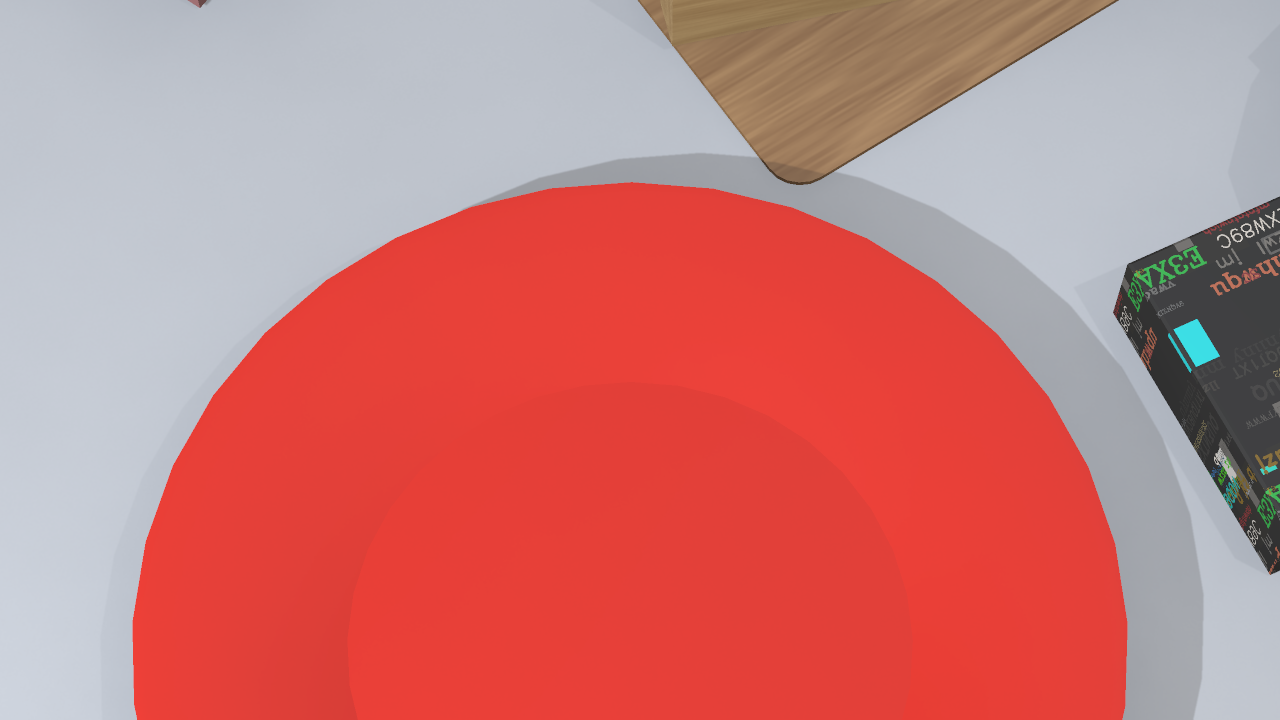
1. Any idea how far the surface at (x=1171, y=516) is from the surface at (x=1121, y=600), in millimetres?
37 mm.
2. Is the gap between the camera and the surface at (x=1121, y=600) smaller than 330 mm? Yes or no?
No.
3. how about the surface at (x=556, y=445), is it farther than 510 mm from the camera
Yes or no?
Yes.
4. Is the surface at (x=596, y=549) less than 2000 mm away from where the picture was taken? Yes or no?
Yes.
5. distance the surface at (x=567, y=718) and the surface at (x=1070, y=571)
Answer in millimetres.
131 mm.
